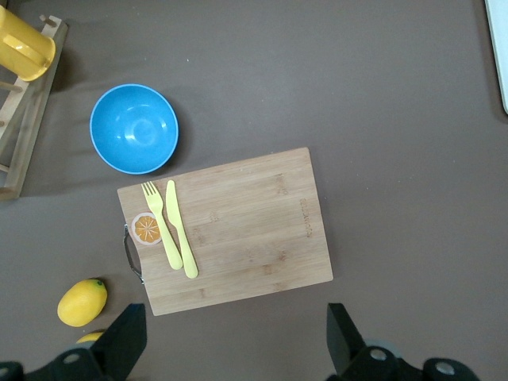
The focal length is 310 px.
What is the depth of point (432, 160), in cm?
52.4
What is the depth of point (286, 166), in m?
0.511
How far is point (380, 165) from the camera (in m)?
0.525
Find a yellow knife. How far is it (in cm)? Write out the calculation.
Position in the image: (171, 202)
Edge pixels: (167, 186), (192, 277)
Apparent span = √((192 - 167)² + (277 - 186)²) = 94 px
Physical span ≈ 16.4 cm
Distance from the camera = focal length · physical span / apparent span = 310 · 16.4 / 94 = 54.1 cm
